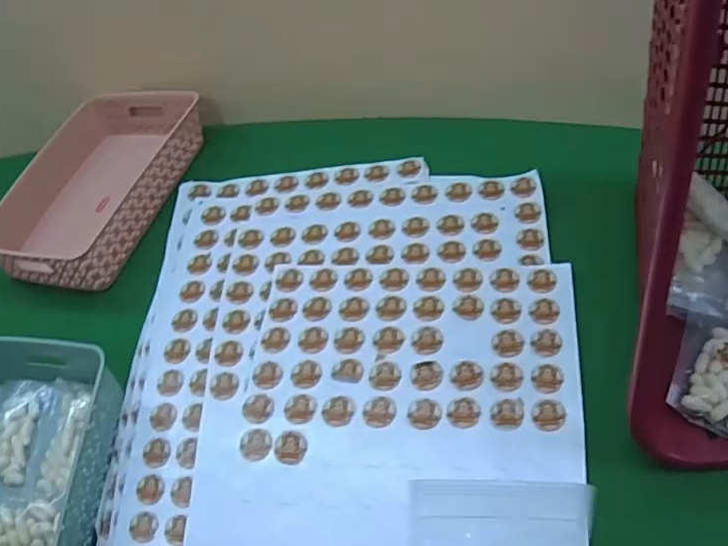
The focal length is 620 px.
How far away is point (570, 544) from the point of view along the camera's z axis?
0.973 feet

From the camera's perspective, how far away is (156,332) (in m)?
0.66

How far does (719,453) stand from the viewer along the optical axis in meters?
0.47

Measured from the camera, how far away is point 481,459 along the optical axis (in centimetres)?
51.4

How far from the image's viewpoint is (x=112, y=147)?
889 millimetres

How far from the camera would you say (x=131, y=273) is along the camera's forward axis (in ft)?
2.39

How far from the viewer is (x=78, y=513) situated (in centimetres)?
50.2

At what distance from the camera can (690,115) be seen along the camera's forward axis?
29.2cm

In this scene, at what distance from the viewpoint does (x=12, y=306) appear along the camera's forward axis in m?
0.76
